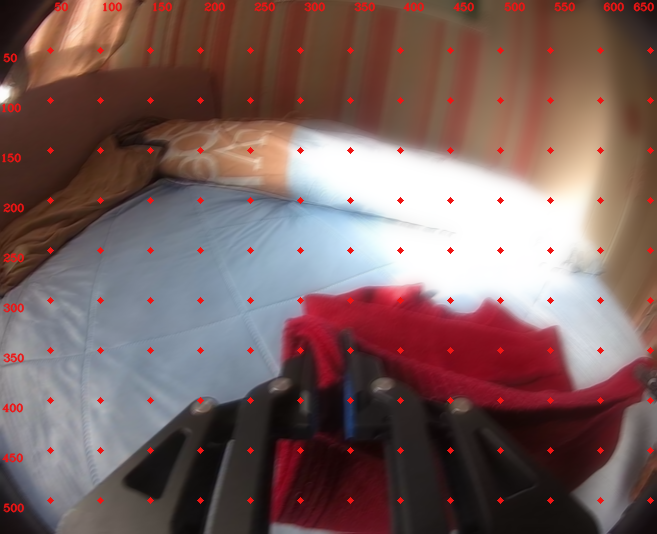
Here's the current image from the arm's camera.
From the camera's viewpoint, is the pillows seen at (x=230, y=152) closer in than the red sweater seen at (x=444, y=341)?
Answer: no
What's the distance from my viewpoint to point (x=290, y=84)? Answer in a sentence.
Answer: Seen from the camera, point (x=290, y=84) lies at a depth of 1234 mm.
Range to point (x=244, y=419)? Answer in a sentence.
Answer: From the lens, point (x=244, y=419) is about 60 mm away.
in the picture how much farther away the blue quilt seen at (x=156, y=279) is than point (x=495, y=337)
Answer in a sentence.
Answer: Along the viewing axis, the blue quilt seen at (x=156, y=279) lies beyond point (x=495, y=337) by 47 mm.
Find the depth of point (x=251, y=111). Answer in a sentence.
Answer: In camera coordinates, point (x=251, y=111) has a depth of 1361 mm.
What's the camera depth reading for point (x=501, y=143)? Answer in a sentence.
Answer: From the lens, point (x=501, y=143) is about 1174 mm away.
